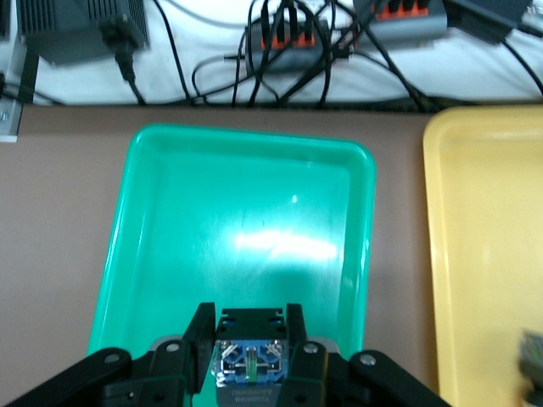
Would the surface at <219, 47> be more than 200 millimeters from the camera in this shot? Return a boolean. true
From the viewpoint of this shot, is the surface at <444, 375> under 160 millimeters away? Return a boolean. false
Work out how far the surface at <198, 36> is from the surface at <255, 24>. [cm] 7.3 centimeters
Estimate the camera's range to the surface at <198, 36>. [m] 0.383 meters
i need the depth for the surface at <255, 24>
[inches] 14.2 inches
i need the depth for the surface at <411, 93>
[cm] 35.2 centimeters
